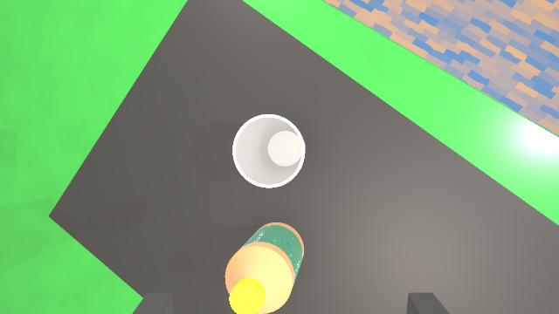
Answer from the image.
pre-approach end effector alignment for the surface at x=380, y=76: Right 11.6 cm, up 6.6 cm
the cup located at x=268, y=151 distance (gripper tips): 34.0 cm
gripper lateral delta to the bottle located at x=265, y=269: Left 1.8 cm
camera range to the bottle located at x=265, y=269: 34.3 cm
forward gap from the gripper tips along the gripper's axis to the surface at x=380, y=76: 34.0 cm
